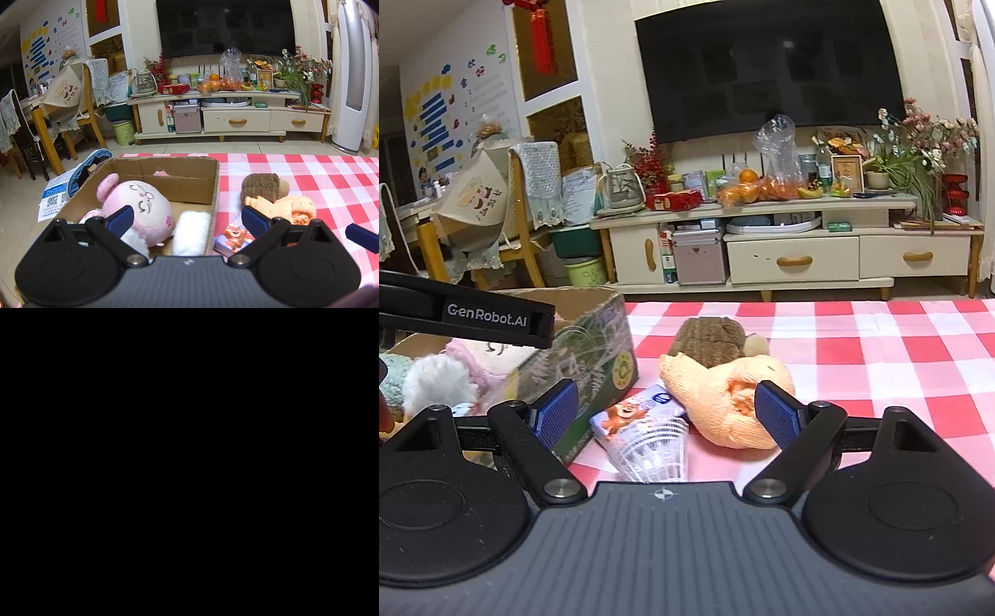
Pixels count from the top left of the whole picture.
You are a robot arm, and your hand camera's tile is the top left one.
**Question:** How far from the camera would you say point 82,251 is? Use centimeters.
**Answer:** 5.7

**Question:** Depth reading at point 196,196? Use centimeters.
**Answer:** 30.4

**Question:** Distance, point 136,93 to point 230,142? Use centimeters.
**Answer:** 84.8

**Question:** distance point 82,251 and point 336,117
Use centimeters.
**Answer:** 166.8

